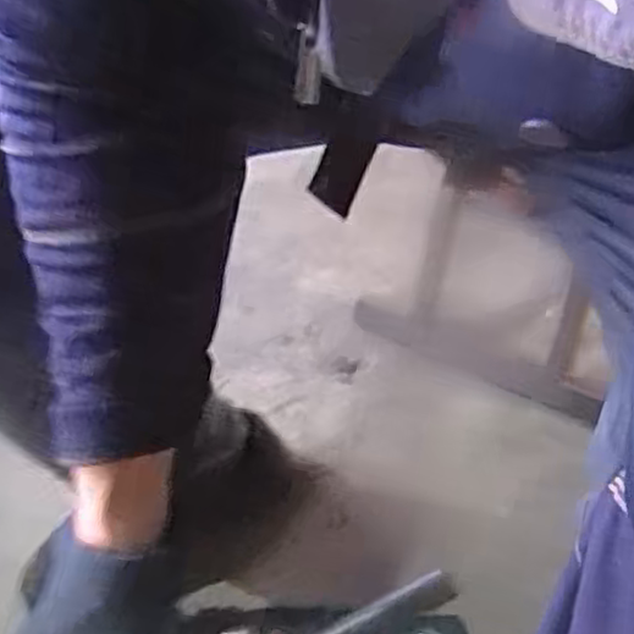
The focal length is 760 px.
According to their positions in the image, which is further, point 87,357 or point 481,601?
point 481,601

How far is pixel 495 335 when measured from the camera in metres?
0.83

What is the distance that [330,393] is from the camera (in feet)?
2.63

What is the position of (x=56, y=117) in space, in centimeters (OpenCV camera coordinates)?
(-10.7, -8.2, 35.2)

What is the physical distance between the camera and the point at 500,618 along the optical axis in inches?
25.37

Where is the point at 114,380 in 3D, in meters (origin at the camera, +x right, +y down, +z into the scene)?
(-0.095, 0.032, 0.386)

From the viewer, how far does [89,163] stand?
362 mm

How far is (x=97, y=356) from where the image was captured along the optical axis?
0.38 metres

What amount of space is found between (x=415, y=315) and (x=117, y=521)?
1.548ft

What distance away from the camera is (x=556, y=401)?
73.2 centimetres

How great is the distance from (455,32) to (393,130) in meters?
0.12

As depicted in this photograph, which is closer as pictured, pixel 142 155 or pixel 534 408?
pixel 142 155

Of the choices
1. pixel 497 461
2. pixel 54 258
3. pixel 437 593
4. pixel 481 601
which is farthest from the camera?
pixel 497 461

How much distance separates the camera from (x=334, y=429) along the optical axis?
78.4 cm

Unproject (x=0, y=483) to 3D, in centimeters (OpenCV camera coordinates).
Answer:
(-32.0, 17.5, 83.9)

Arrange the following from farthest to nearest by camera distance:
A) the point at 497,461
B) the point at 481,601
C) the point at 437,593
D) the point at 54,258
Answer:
the point at 497,461, the point at 481,601, the point at 437,593, the point at 54,258

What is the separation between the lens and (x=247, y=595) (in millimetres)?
672

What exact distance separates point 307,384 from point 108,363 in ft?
1.46

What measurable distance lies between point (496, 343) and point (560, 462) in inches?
6.55

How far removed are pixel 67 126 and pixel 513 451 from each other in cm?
52.0

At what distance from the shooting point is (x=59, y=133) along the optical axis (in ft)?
1.16

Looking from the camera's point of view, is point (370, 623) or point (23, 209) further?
point (370, 623)

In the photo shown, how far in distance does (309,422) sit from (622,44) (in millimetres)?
650
